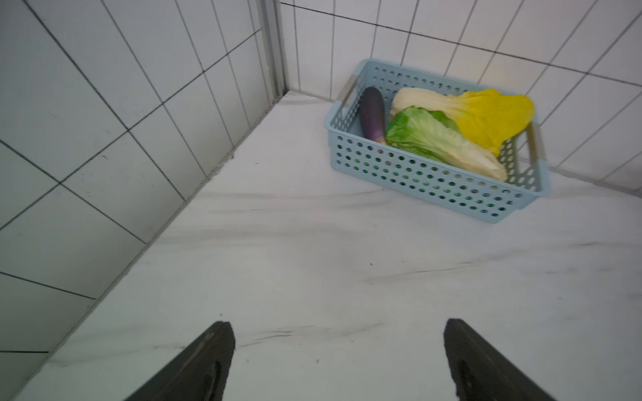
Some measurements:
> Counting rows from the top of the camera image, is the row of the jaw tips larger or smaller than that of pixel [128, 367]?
smaller
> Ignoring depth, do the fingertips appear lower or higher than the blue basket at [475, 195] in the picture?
lower
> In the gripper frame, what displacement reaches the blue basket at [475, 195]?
20.3 cm right, 4.4 cm down, 21.0 cm forward
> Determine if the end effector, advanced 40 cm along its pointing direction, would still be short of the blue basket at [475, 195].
no
